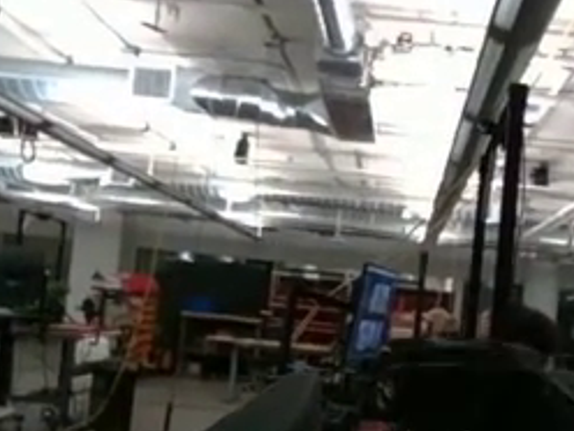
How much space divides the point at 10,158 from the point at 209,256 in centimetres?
164.3

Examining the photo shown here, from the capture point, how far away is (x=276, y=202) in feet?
19.590

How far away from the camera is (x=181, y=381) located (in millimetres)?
5856

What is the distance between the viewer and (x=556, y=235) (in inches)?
221.14

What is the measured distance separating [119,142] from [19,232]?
3.323ft

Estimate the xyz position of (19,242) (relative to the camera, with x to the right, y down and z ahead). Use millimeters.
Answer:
(-1990, 217, 6005)

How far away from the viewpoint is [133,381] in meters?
5.881

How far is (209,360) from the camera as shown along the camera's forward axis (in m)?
5.853

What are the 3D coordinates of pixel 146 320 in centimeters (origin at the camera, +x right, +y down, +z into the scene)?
(-105.3, 81.8, 592.2)

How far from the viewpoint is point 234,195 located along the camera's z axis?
599.4cm

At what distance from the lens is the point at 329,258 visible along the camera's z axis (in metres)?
5.929

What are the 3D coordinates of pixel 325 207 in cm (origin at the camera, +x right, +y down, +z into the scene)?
(31.6, -5.8, 593.4)

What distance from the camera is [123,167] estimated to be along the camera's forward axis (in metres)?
6.061

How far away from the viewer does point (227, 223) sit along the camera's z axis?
6065 millimetres
